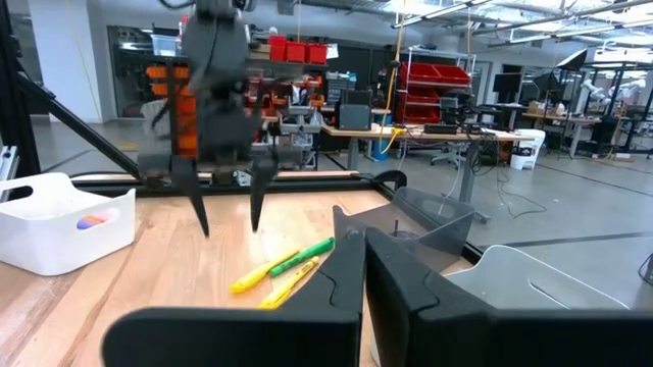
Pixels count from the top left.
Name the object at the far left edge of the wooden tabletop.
It is a white plastic bin with a handle cutout.
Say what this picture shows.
A robot gripper is held over a wooden table with a few bright pen-like items and some plastic bins, in a large workshop.
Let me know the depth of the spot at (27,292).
0.38 meters.
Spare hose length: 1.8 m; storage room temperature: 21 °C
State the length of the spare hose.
1.8 m
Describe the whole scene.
A wooden tabletop holds yellow and green pen-like items, with white and grey plastic bins around them and dark robot grippers reaching in. Behind it is a workshop with a grey floor, workbenches, red and orange storage bins, and cables hanging from above.
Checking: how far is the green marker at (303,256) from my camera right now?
0.50 meters.
